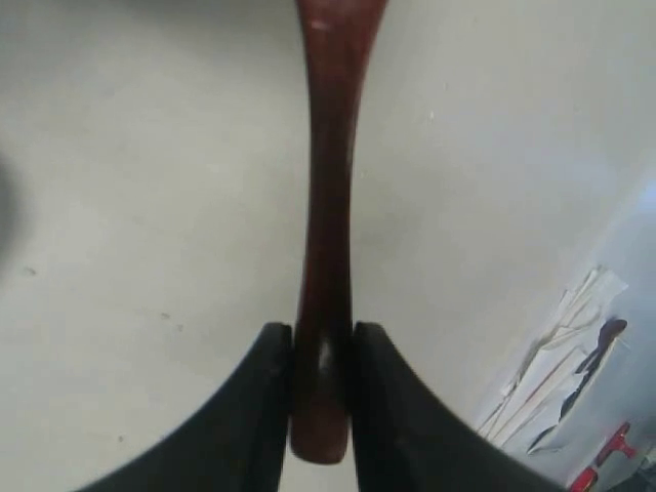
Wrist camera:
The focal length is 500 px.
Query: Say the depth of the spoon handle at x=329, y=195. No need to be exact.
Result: Close to 11 centimeters.
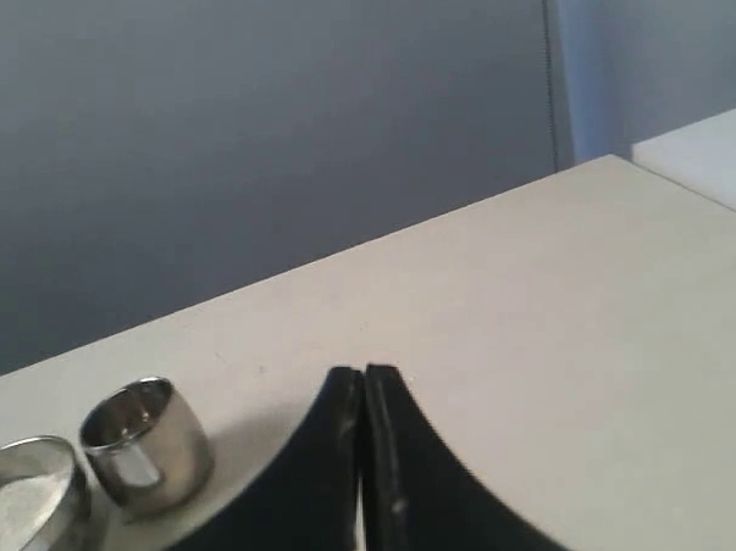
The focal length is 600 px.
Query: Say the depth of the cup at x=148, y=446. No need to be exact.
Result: Close to 41 centimeters.
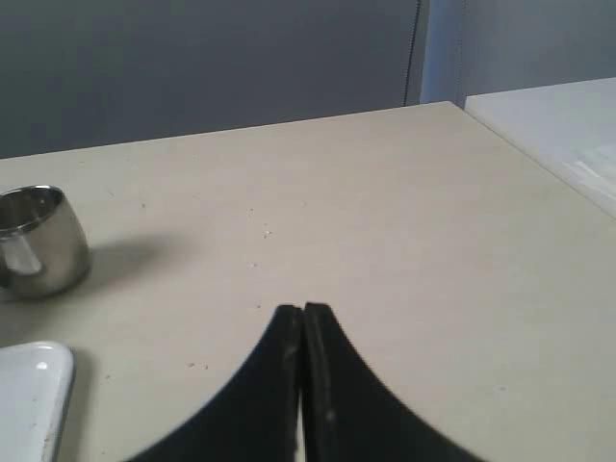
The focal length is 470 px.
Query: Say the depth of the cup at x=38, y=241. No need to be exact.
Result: Close to 37 centimeters.
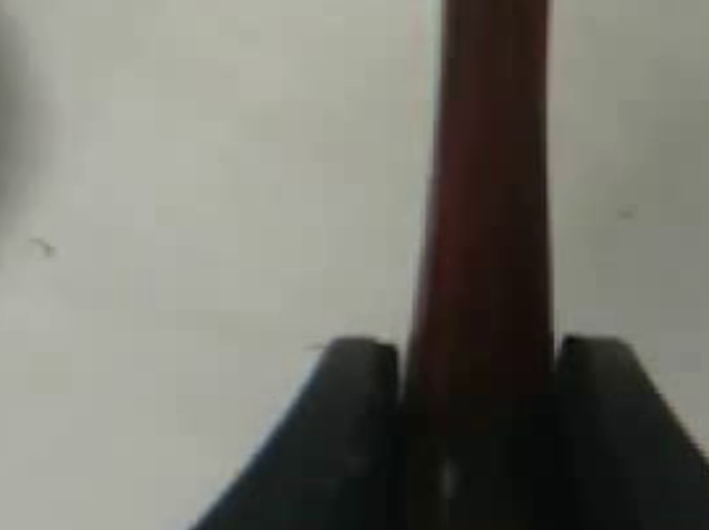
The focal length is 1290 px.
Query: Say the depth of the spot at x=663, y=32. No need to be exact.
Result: Close to 23 centimeters.
